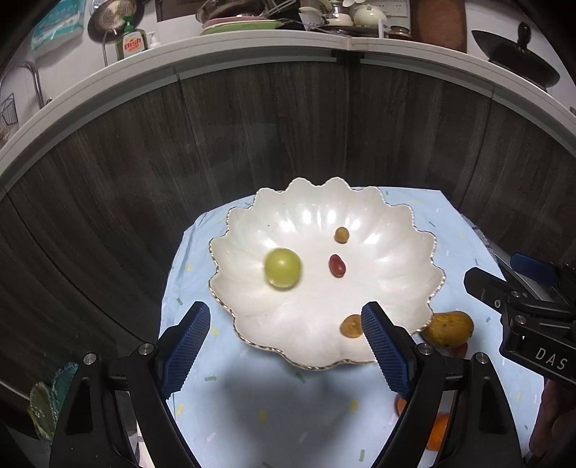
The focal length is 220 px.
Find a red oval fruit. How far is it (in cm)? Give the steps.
Location: (337, 267)
Edge pixels: (331, 255), (342, 276)
Span in the image = √((342 - 331)² + (276 - 255)²) = 24 px
Real span ≈ 3.1 cm
Depth = focal length · real span / span in the image = 220 · 3.1 / 24 = 28.4 cm
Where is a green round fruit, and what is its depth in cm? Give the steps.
Location: (283, 267)
Edge pixels: (282, 248), (282, 288)
Span in the image = 288 - 248 = 40 px
Real span ≈ 4.9 cm
Depth = focal length · real span / span in the image = 220 · 4.9 / 40 = 26.9 cm
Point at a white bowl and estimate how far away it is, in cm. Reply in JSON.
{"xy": [387, 255], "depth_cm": 29.8}
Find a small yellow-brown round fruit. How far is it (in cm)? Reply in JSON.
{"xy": [449, 329], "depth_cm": 19.1}
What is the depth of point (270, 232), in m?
0.330
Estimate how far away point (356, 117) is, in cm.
52.9
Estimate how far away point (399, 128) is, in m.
0.443
